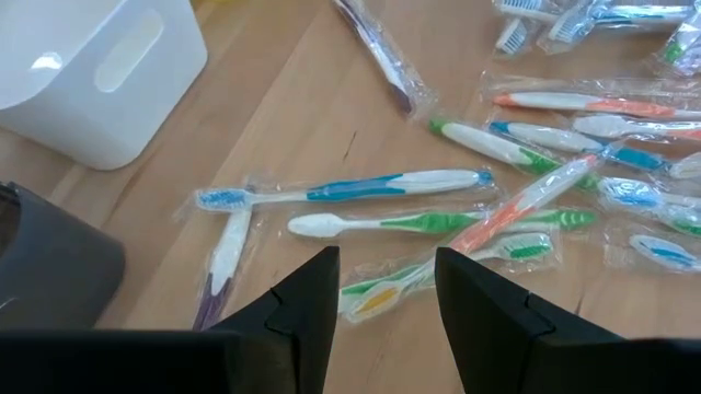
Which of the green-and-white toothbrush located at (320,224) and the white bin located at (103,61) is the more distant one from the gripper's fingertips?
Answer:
The white bin.
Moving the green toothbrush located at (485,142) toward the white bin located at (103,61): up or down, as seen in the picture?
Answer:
Up.
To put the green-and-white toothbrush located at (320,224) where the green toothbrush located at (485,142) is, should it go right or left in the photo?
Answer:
Right.
